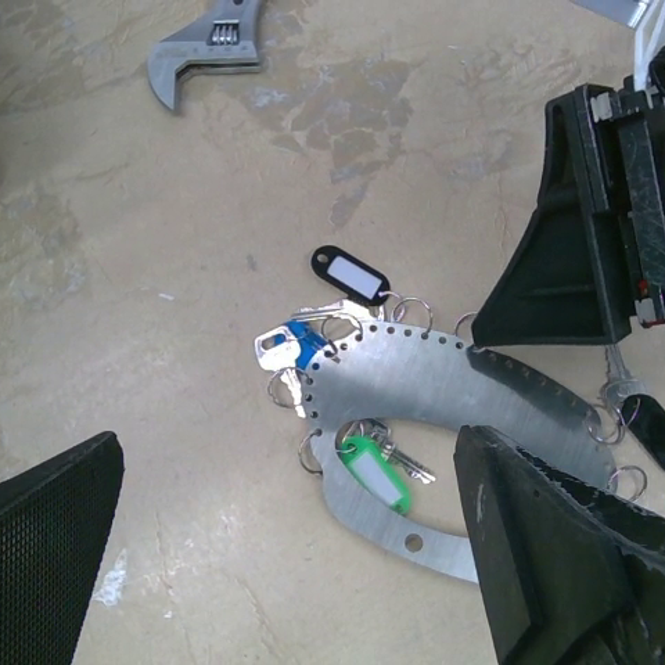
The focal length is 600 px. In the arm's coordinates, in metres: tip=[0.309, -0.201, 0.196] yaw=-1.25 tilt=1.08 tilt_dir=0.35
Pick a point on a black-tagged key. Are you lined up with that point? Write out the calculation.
Black-tagged key: at (651, 426)
Where the gripper would land, going straight down: (332, 461)
Offset right in the picture: about 0.171 m
Offset up in the picture: about 0.018 m
Picture right, in the arm's axes = (cos(yaw), sin(yaw)) = (cos(-1.25), sin(-1.25)) = (0.315, -0.949)
Picture up, in the arm's axes = (-sin(yaw), cos(yaw)) = (0.949, 0.315)
Move = offset right * picture right + offset up * picture up = 0.171 * (0.315, -0.949) + 0.018 * (0.949, 0.315) = (0.071, -0.157) m
Goal = tip + move = (0.309, -0.201) + (0.071, -0.157) = (0.380, -0.358) m
Length of the move = sqrt(0.071^2 + (-0.157)^2) = 0.172 m
Lined up (within 0.02 m)? 0.172 >= 0.02, so no
